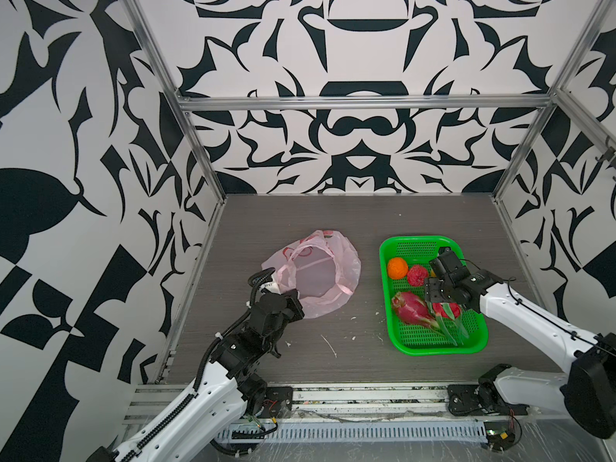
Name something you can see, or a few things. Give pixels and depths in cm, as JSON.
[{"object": "white slotted cable duct", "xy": [437, 431], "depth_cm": 71.7}, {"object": "small green-lit circuit board", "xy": [500, 436], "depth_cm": 71.4}]
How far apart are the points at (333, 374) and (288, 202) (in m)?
0.712
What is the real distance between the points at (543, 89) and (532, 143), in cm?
18.7
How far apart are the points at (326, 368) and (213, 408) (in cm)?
31.4
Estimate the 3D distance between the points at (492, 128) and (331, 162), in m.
0.608
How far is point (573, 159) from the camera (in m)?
0.866
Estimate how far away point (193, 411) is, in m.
0.481
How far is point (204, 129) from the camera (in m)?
1.048
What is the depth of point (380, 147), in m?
1.120
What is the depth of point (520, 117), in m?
1.023
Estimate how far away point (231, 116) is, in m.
1.015
